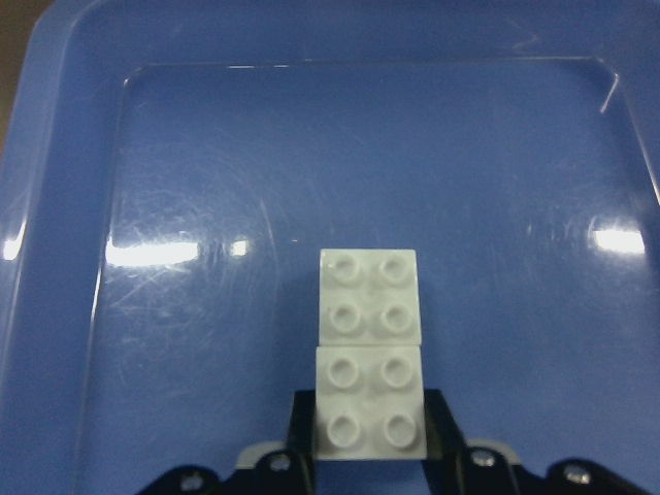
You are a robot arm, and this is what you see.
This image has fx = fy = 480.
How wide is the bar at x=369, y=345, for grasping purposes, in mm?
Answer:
roughly 32 mm
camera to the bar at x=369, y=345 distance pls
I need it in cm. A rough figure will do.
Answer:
I'd say 15 cm.
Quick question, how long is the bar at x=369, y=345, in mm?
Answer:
Approximately 62 mm.
